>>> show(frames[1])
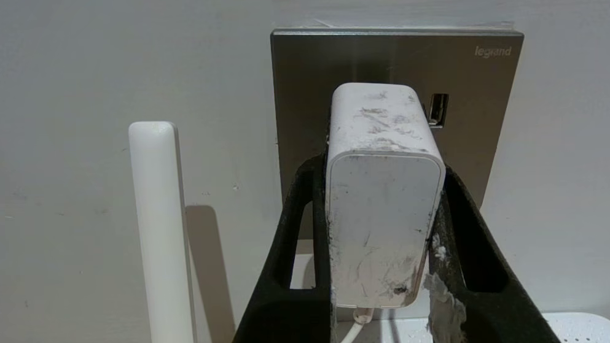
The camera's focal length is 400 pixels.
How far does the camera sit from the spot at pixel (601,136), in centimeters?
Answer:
18.0
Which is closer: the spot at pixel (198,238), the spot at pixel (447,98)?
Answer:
spot at pixel (447,98)
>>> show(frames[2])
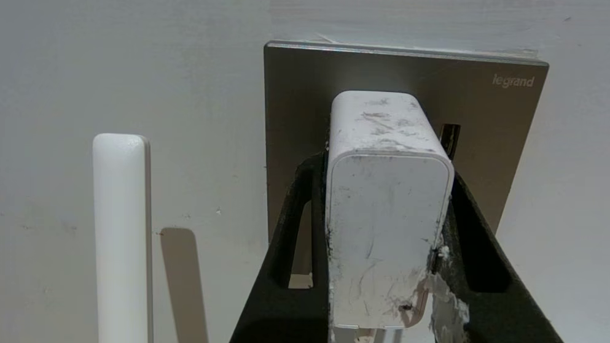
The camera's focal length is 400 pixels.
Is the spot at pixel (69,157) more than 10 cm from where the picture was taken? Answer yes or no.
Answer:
Yes
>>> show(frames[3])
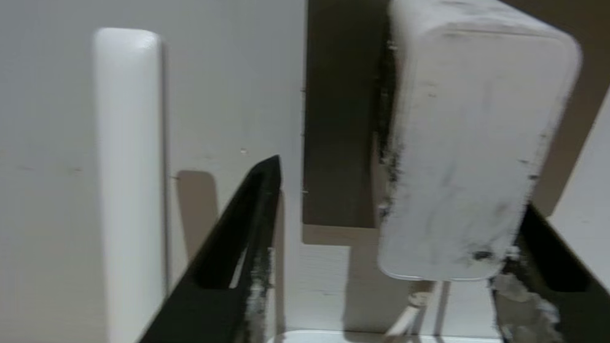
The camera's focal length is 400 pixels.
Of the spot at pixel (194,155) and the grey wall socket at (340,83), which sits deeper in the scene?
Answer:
spot at pixel (194,155)
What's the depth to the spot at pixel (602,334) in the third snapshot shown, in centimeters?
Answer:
6.2
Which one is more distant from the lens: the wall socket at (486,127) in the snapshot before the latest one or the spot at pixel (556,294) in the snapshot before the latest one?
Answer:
spot at pixel (556,294) in the snapshot before the latest one
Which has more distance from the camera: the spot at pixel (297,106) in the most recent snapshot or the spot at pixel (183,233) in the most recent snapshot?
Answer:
spot at pixel (183,233) in the most recent snapshot
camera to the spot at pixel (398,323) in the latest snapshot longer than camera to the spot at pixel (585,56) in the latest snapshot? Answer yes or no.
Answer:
Yes
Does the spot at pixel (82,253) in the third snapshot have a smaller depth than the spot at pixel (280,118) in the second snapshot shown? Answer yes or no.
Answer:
No
